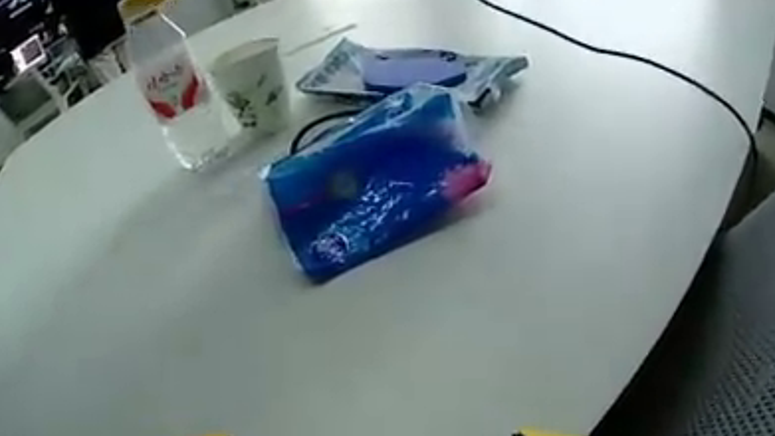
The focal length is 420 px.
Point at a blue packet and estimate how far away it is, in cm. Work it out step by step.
Location: (357, 195)
Edges: (282, 228), (465, 134)
Size in pixels = √((465 - 282)² + (228 - 134)²) = 206 px
Actual size ≈ 12.9 cm
Depth = focal length · actual size / size in pixels = 420 · 12.9 / 206 = 26.3 cm
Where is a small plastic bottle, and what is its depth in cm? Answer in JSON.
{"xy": [173, 86], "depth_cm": 29.5}
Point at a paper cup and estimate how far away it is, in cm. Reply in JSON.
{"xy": [248, 76], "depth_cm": 33.1}
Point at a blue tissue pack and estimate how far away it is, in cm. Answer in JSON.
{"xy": [357, 72], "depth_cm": 42.3}
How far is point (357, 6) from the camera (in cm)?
69.5
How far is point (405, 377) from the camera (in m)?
0.185
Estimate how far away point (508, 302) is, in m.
0.201
